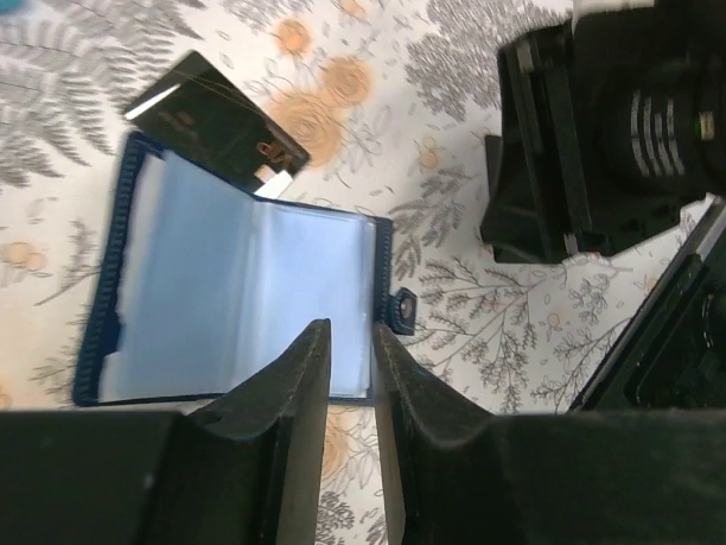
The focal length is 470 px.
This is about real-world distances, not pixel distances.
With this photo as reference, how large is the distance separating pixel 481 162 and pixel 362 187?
0.08 meters

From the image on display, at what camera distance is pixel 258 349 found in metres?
0.23

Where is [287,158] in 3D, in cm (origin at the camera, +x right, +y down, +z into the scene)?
(-4.1, -6.3, 25.6)

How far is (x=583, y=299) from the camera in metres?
0.31

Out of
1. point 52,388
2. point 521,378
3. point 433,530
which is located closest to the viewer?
point 433,530

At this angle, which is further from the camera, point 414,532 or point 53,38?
point 53,38

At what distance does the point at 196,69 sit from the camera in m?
0.25

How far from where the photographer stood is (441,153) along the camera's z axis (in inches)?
11.40

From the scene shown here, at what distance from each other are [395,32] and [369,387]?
0.22m

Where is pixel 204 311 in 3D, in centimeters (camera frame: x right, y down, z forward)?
(-6.7, 1.7, 19.5)

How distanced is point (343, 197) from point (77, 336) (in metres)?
0.15

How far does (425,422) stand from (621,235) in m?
0.17

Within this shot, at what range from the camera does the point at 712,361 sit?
1.095 ft

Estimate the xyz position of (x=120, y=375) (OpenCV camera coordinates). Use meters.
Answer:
(-0.082, 0.035, 0.155)

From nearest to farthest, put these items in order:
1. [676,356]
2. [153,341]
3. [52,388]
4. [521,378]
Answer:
[153,341]
[52,388]
[521,378]
[676,356]

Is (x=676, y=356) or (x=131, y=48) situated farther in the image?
(x=676, y=356)

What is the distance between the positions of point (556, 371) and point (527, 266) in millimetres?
69

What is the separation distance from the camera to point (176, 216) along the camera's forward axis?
6.85 inches

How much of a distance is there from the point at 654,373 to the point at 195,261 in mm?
305

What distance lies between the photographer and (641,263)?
332mm

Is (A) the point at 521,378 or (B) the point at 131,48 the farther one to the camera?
(A) the point at 521,378

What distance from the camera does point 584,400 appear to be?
299mm

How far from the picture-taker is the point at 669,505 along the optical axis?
0.03m
